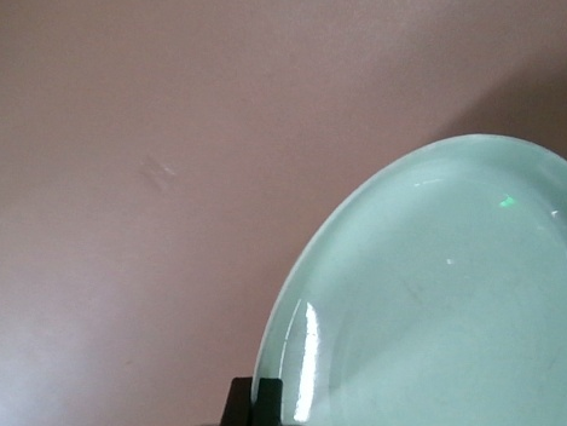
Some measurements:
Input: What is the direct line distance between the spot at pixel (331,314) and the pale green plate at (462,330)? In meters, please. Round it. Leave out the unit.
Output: 0.06
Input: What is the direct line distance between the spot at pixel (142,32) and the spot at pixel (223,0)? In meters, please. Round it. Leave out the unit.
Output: 0.07
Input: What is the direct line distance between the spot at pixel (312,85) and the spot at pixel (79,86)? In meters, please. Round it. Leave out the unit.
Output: 0.19
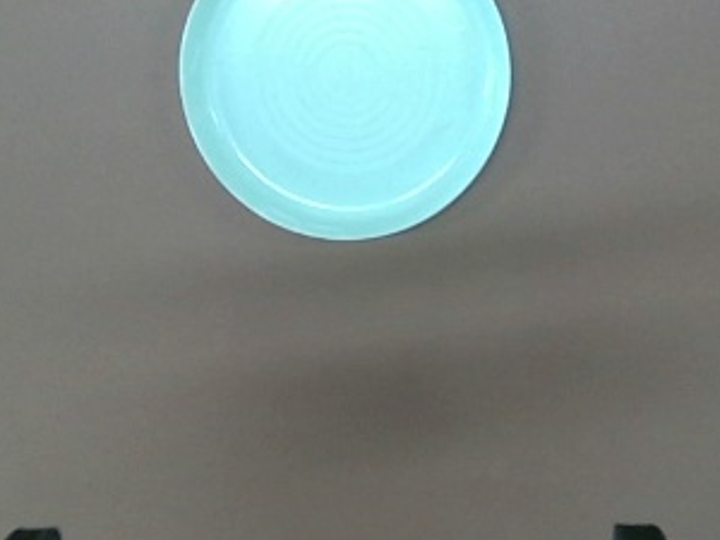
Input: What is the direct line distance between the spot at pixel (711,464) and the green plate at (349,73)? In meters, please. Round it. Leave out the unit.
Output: 0.32
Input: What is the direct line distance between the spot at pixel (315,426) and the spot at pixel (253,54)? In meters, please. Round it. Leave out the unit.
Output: 0.23
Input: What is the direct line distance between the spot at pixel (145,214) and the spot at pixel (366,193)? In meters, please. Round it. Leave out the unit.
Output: 0.13
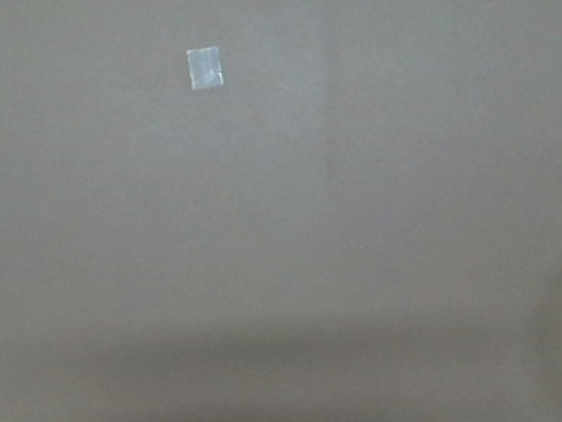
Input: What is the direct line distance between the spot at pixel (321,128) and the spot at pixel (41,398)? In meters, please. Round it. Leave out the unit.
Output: 0.31
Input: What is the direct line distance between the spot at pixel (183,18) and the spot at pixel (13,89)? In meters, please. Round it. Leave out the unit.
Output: 0.14
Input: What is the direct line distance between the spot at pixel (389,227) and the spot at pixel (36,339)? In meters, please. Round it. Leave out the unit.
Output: 0.30
